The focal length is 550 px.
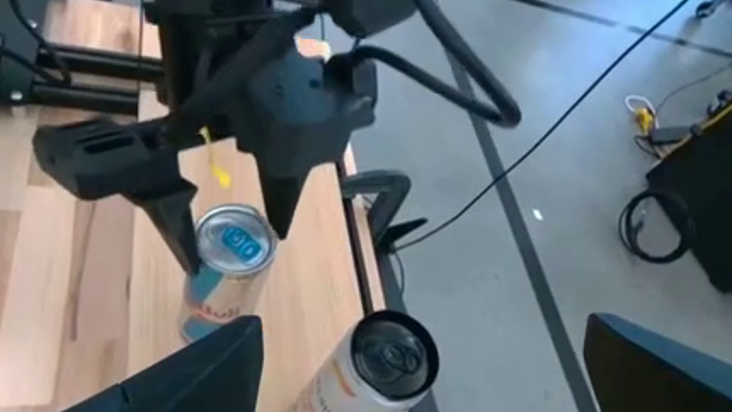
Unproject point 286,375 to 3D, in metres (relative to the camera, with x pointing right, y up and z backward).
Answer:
(-0.064, -0.137, -0.441)

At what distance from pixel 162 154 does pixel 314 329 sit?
25.2 centimetres

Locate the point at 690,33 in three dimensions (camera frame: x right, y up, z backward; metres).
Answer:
(2.150, 1.143, -3.655)

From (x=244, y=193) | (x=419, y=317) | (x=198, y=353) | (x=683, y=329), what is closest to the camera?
(x=198, y=353)

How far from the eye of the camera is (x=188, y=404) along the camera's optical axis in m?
0.07

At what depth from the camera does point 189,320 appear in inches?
14.78

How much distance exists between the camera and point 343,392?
311mm

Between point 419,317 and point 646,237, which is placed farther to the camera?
point 646,237

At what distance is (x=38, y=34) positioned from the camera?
59.2 centimetres

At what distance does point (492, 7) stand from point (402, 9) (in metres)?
2.92

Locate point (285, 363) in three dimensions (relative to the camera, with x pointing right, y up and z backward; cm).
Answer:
(-6.6, -12.9, -44.6)

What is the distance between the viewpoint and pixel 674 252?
2016 mm

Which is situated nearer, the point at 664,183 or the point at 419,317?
the point at 419,317

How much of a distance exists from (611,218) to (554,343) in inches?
28.98

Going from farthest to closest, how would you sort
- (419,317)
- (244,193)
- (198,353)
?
(419,317) → (244,193) → (198,353)

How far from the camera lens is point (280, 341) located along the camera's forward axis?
0.46 meters

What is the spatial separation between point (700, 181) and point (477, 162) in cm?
90.6

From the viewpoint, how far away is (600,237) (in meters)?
2.09

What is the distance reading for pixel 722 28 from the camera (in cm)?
387.8

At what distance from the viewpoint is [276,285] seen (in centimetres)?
48.6

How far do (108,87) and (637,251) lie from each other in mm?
2007

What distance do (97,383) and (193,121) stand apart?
0.28 metres

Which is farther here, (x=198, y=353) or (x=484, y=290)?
(x=484, y=290)
